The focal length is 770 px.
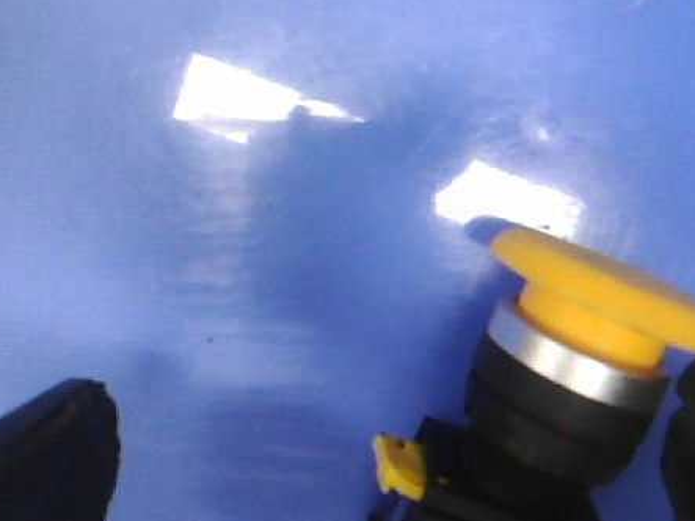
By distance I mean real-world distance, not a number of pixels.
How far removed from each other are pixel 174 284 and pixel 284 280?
20 millimetres

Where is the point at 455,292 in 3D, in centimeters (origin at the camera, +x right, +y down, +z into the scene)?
(2.0, 0.6, 13.9)

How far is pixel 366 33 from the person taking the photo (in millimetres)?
135

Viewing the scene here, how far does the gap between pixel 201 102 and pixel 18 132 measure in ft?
0.105

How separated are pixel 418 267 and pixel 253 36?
0.163 ft

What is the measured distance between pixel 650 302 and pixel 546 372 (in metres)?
0.018

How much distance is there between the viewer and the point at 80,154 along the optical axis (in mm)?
139

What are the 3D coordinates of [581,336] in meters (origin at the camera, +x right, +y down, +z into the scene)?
(0.034, 0.011, 0.110)

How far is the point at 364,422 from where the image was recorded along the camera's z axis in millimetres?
142

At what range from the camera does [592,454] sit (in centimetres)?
11.2

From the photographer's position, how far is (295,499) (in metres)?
0.144

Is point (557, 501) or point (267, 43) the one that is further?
point (267, 43)

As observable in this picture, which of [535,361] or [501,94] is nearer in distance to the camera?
[535,361]

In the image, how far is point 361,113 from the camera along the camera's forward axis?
0.136 meters

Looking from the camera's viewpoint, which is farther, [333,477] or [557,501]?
[333,477]

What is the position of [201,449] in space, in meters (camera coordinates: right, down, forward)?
(-0.027, 0.035, 0.144)

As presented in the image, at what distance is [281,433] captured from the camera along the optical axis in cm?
14.3

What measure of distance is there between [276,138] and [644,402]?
75 millimetres

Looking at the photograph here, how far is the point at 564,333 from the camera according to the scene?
4.39 inches

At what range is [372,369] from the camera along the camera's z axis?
141 millimetres
